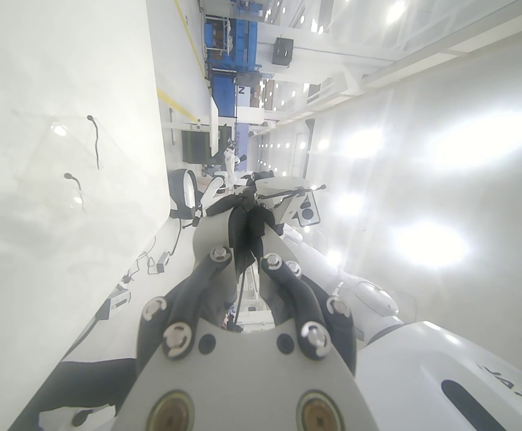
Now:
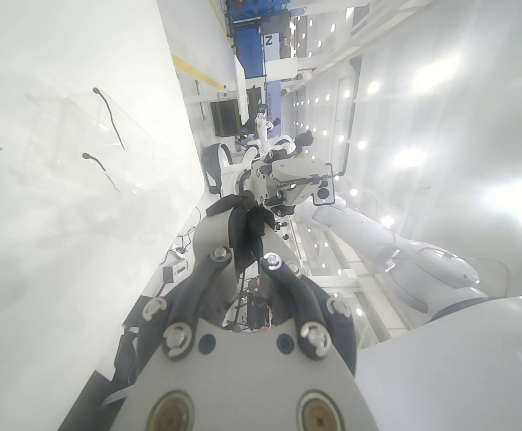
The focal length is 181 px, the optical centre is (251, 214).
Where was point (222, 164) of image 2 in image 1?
[187, 189]
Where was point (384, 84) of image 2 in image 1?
[331, 144]
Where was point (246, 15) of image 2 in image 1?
[223, 66]
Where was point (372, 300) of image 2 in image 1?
hidden
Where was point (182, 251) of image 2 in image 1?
[127, 280]
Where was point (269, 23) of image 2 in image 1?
[243, 77]
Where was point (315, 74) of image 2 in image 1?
[278, 125]
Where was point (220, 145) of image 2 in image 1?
[187, 171]
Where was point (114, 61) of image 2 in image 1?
[106, 90]
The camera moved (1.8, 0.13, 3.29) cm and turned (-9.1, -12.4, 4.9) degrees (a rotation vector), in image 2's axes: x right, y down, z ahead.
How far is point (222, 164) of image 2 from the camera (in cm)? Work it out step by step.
Match in image 1: (187, 189)
Lens distortion: small
Corrected for the turn = (187, 189) rotated by (9.1, 12.4, -4.9) degrees = (224, 165)
Shift in x = 224 − 222 = 2 px, too small to triangulate
Depth ≈ 233.5 cm
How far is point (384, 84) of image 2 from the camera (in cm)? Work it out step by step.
Match in image 1: (331, 144)
Lens distortion: small
Corrected for the turn = (331, 144) rotated by (9.1, 12.4, -4.9) degrees = (385, 85)
Shift in x = 385 − 384 = 1 px, too small to triangulate
Depth ≈ 419.8 cm
